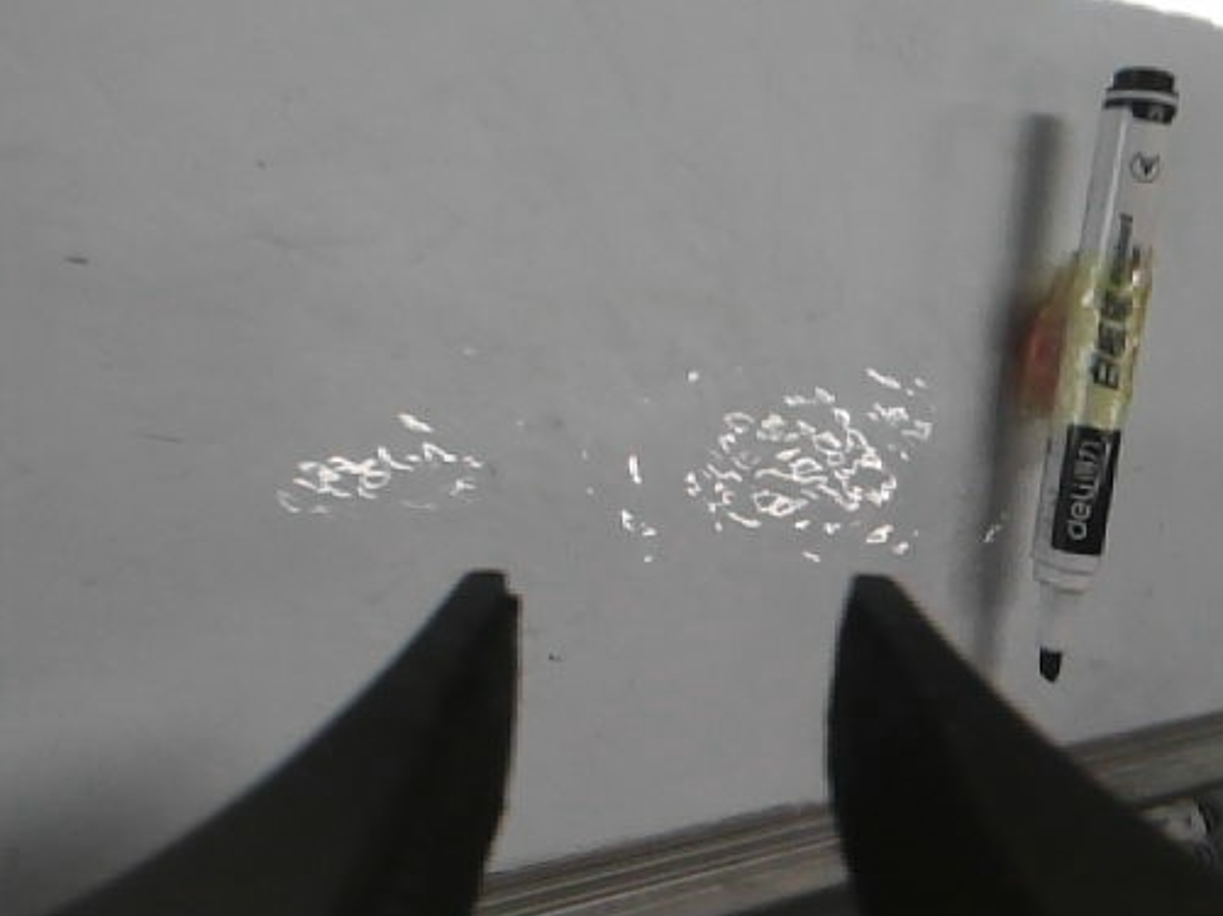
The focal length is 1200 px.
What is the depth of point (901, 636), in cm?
9.9
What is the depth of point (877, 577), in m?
0.111
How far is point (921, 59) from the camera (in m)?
0.259
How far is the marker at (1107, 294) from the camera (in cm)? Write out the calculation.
True size ≈ 13.5 cm
Opposite edges: (1050, 680), (1141, 69)
Size in the image = sqrt((1141 - 1050)^2 + (680 - 69)^2) = 618 px
Depth = focal length * true size / size in the image = 1200 * 13.5 / 618 = 26.2 cm
